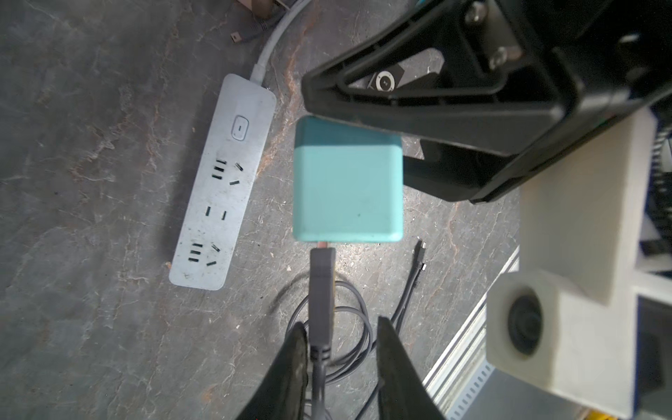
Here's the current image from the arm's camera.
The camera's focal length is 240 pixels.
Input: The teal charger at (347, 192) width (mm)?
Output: 40
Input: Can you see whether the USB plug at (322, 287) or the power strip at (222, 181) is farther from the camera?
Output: power strip
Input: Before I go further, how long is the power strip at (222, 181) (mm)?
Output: 174
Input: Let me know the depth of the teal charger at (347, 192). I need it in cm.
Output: 8.5
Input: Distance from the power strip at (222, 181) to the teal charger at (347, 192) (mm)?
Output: 155
